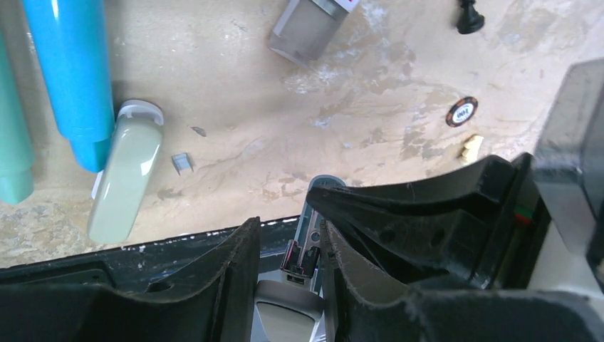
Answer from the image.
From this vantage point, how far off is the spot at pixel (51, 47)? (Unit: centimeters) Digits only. 15.4
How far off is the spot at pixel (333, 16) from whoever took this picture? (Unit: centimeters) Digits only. 22.0
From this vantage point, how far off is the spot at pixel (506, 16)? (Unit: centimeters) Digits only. 27.8
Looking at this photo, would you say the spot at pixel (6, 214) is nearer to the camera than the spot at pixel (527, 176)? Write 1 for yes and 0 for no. 0
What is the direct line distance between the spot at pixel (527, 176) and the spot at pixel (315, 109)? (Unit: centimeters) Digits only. 19.0
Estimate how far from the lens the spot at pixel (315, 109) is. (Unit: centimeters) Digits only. 27.9
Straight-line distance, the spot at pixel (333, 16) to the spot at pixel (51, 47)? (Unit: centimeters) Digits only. 17.1
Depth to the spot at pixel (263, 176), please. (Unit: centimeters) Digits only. 31.7
